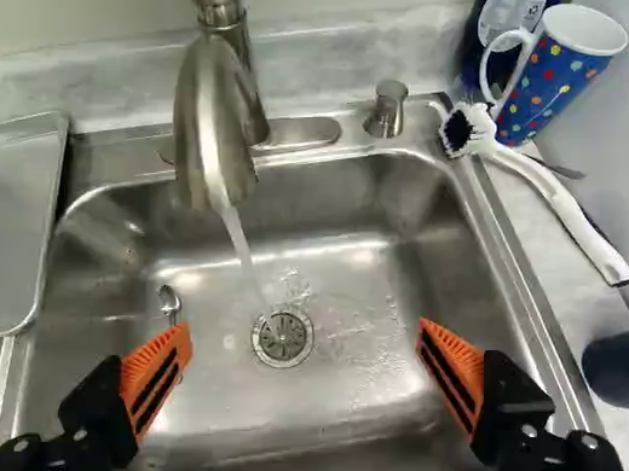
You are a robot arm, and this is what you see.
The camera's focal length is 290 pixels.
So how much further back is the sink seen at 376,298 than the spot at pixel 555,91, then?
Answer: 19 cm.
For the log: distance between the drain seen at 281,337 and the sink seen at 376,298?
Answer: 19 cm.
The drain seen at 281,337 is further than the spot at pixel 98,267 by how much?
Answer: 11 cm.
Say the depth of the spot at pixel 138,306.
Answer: 49 cm.
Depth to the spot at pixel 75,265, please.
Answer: 36 cm.
